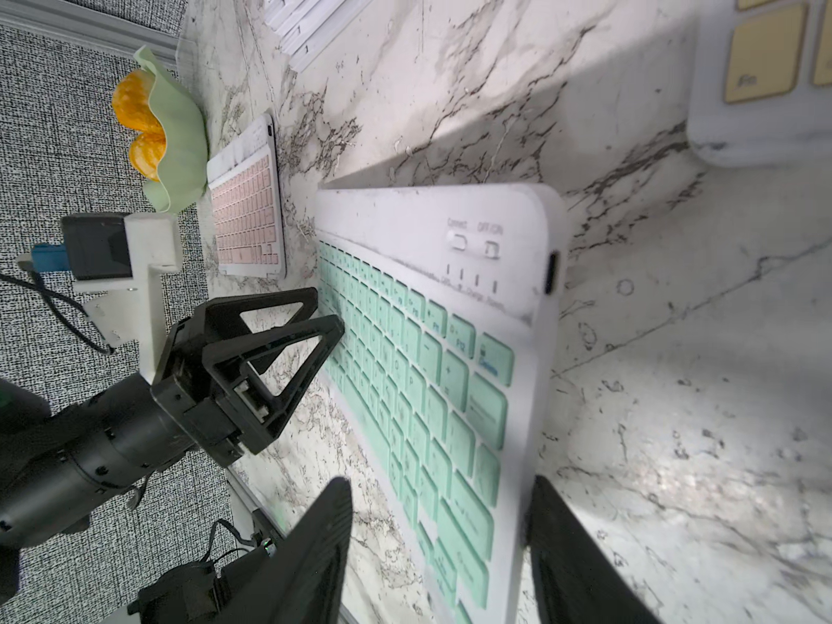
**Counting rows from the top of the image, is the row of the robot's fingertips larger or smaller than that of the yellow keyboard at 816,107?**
larger

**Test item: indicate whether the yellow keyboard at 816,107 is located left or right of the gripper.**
right

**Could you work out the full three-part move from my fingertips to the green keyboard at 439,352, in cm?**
left: 0.0, then up: 2.1, then forward: 3.7

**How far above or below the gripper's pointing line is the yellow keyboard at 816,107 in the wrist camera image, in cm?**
up: 9.0

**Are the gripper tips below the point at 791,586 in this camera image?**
nope

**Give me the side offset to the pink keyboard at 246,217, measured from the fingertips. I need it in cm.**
left: 23.1

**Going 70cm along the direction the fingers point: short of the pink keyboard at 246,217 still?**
nope

